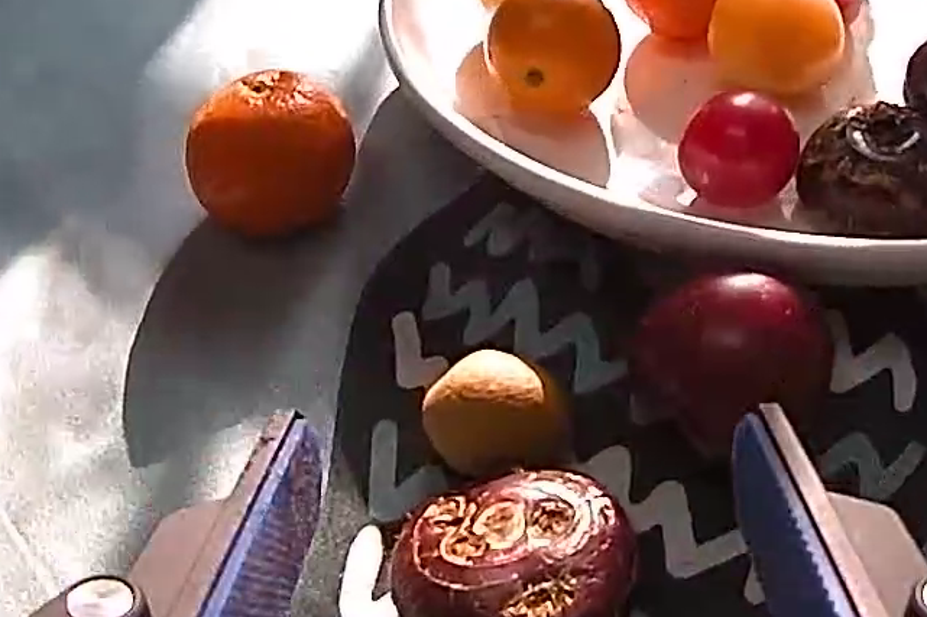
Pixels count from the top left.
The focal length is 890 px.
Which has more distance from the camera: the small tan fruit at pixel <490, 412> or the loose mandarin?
The loose mandarin
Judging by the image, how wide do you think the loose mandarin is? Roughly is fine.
About 2 inches
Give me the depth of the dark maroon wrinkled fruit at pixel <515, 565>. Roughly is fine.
About 5 inches
